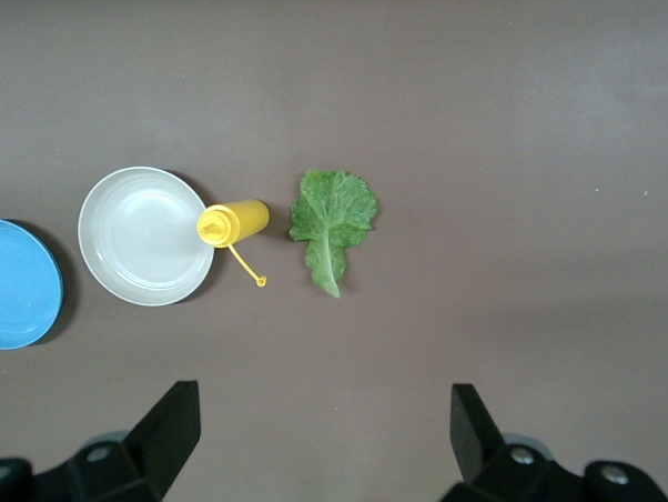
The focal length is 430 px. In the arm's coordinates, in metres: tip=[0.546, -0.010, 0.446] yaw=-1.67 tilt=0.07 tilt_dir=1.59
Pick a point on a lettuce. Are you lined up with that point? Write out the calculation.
Lettuce: pixel (331, 223)
Going straight down, the gripper lands at: (369, 240)
Gap right in the image: about -0.050 m
Gap up in the image: about 0.026 m
Image right, in the arm's axes = (cos(yaw), sin(yaw)) = (cos(-1.67), sin(-1.67)) = (-0.099, -0.995)
Image up, in the arm's axes = (-sin(yaw), cos(yaw)) = (0.995, -0.099)
Move = gap right * image right + gap up * image up = -0.050 * (-0.099, -0.995) + 0.026 * (0.995, -0.099) = (0.031, 0.047) m
New position = tip + move = (0.546, -0.010) + (0.031, 0.047) = (0.577, 0.037) m
Distance to move = sqrt(0.031^2 + 0.047^2) = 0.056 m
Lined up (within 0.02 m)? 0.056 >= 0.02, so no
